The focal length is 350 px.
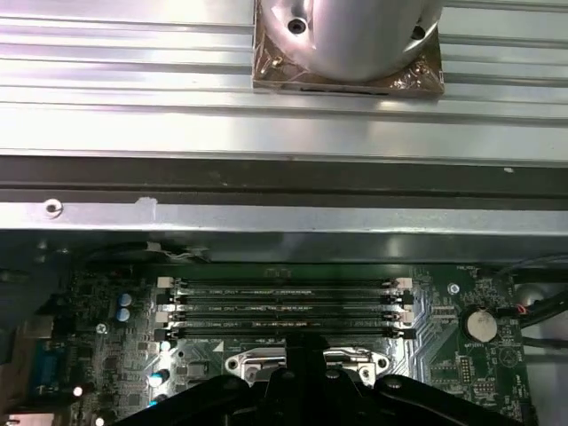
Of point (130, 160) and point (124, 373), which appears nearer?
point (130, 160)

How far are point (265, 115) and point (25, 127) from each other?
7.31 inches

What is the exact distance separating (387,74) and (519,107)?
12.3 cm

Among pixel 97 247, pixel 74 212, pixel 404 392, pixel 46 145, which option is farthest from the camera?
pixel 46 145

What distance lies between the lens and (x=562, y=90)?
1.006 feet

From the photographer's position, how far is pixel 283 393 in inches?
4.01

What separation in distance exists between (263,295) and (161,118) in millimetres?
163

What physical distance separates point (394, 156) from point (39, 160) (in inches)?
9.74

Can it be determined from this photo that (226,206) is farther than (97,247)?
No

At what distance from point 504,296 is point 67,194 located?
0.260 meters

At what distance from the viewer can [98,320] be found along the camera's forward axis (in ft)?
0.722

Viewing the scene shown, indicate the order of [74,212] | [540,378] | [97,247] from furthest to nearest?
[540,378] > [97,247] > [74,212]

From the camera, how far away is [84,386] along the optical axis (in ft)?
0.686

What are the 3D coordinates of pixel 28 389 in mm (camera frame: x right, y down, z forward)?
(-144, 98, 198)

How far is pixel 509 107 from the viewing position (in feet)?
0.985

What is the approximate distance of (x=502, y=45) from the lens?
0.314 metres

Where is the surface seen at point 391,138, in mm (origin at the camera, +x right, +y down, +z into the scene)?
(89, -64, 286)

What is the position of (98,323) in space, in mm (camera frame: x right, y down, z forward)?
(-115, 67, 219)

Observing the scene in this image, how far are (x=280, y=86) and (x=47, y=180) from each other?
232 mm

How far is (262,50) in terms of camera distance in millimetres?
289

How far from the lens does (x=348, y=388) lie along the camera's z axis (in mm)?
104

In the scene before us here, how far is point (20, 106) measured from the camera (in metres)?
0.272

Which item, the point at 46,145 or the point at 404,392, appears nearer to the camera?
the point at 404,392
